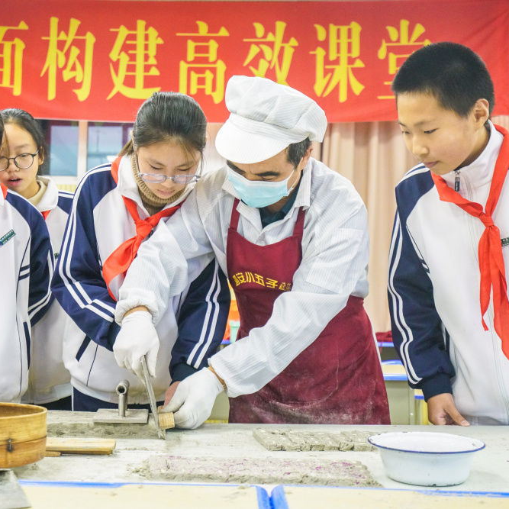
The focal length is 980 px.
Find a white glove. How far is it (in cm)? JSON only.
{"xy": [136, 343], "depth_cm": 221.1}
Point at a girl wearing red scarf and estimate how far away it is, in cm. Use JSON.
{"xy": [114, 248], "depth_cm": 249.2}
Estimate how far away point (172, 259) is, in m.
2.39
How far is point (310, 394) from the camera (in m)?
2.51
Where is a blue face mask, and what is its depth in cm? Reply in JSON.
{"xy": [259, 190], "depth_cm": 232.0}
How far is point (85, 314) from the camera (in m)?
2.38
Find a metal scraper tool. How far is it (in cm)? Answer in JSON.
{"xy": [152, 399], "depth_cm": 211.8}
